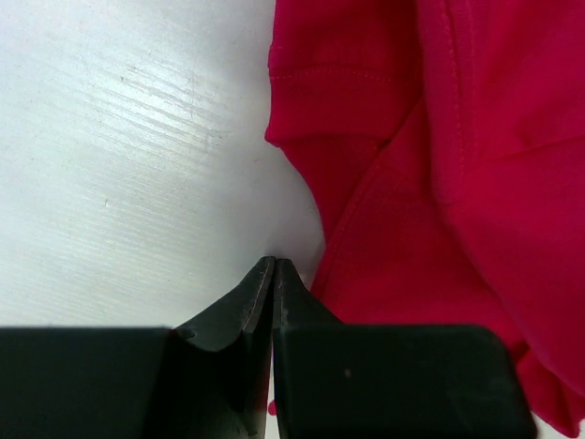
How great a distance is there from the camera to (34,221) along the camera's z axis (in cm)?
13.7

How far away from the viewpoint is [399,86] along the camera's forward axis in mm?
110

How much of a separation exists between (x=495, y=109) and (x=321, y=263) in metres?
0.078

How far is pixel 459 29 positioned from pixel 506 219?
0.065 metres

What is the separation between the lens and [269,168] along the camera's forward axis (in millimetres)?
129

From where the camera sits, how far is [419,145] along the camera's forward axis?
11.7 cm

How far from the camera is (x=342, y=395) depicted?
0.030 meters

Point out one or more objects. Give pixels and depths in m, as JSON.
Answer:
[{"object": "crimson shirt", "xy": [443, 162], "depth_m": 0.114}]

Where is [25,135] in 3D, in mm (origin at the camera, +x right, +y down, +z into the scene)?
(-89, -28, 121)

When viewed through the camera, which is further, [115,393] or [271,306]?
[271,306]

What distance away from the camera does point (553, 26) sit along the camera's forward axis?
0.104 meters

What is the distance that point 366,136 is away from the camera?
118mm

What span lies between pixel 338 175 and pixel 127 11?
0.080 meters

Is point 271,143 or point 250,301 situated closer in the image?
point 250,301

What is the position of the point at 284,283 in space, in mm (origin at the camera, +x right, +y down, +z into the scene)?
(-2, 19, 110)

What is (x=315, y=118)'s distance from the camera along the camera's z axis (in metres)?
0.115

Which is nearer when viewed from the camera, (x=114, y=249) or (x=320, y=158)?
(x=320, y=158)

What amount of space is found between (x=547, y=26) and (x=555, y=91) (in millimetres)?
19
